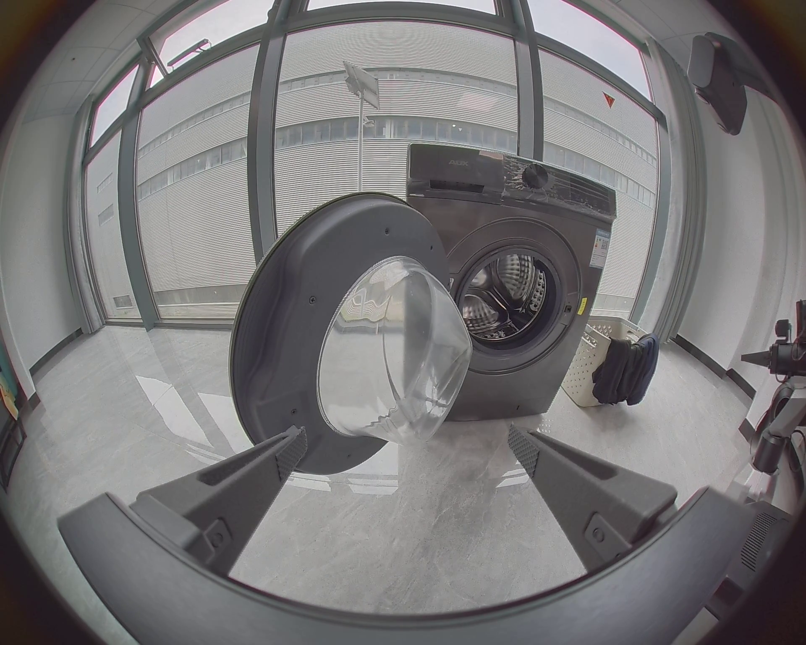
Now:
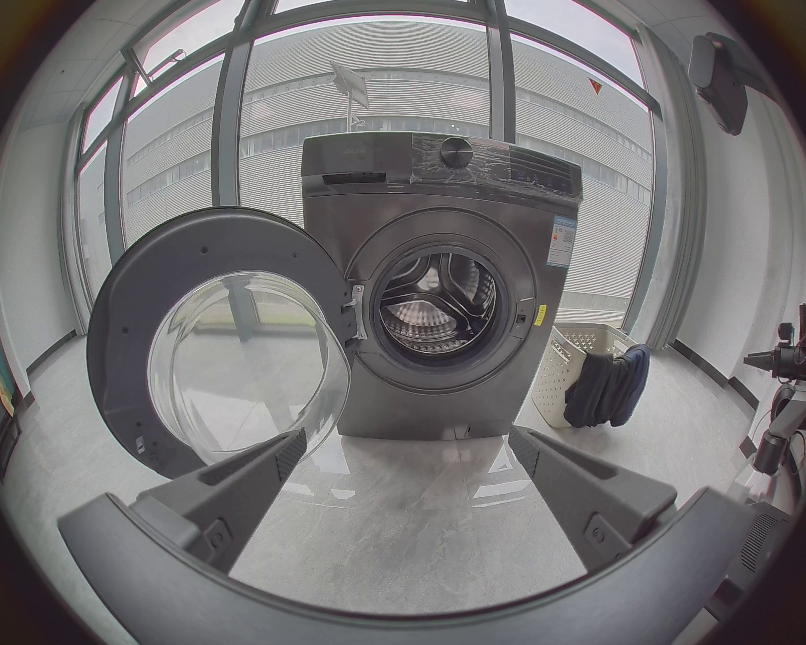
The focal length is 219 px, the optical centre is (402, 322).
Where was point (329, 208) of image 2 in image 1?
[432, 209]
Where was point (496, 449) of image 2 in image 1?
[537, 425]
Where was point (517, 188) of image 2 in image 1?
[574, 207]
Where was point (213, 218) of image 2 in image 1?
[392, 204]
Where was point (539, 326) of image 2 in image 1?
[580, 315]
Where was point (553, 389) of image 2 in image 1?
[581, 372]
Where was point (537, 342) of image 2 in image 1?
[577, 329]
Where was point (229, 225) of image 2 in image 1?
[402, 213]
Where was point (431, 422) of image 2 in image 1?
[488, 401]
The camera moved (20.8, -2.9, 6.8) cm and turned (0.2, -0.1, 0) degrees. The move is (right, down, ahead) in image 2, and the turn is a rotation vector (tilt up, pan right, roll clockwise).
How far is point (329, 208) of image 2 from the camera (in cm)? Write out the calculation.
Same point in image 1: (432, 209)
Lens distortion: too large to triangulate
Estimated depth ≈ 38.1 cm
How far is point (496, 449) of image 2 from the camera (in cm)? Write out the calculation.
Same point in image 1: (537, 425)
Lens distortion: too large to triangulate
Estimated depth ≈ 64.3 cm
